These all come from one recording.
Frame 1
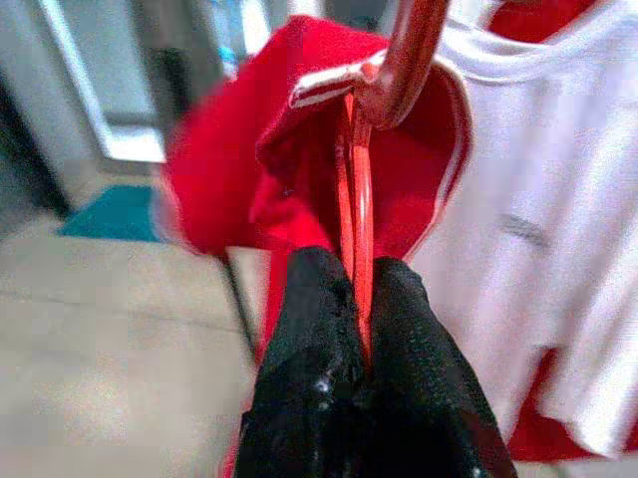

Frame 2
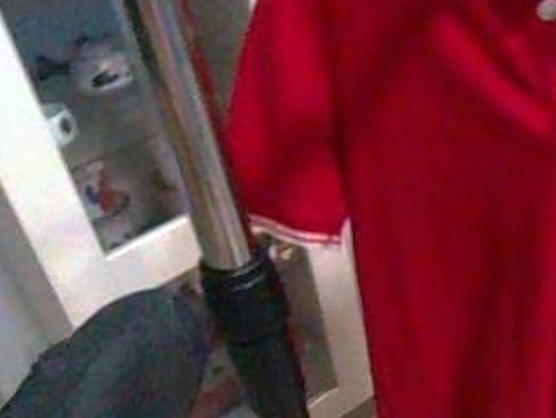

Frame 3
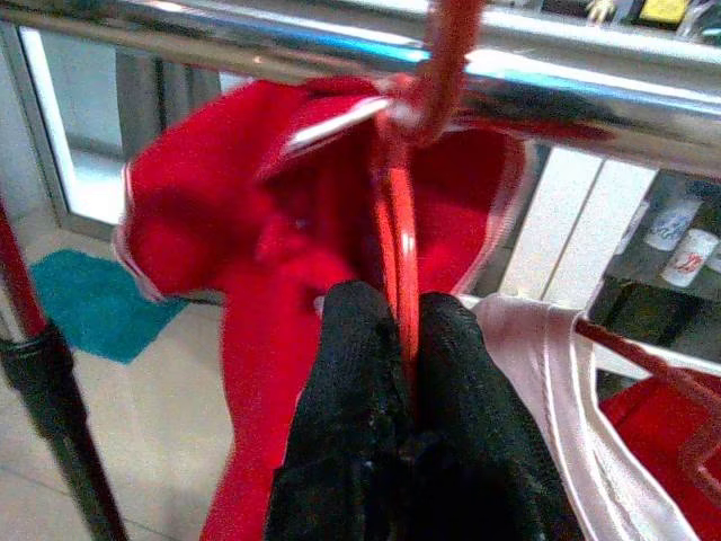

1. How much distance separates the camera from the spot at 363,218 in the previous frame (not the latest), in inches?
20.1
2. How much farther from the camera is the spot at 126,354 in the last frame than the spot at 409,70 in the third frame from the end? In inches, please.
40.5
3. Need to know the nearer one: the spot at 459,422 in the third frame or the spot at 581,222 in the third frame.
spot at 459,422 in the third frame
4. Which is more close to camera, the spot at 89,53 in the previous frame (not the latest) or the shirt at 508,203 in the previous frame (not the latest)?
shirt at 508,203 in the previous frame (not the latest)
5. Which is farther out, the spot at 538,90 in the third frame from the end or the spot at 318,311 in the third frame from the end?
spot at 538,90 in the third frame from the end
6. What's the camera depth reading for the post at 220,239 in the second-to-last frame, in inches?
10.5
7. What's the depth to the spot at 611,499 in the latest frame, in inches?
8.1
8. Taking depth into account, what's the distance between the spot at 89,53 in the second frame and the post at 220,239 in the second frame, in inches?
21.2
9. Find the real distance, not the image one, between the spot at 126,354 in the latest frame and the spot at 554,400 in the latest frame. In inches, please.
43.2
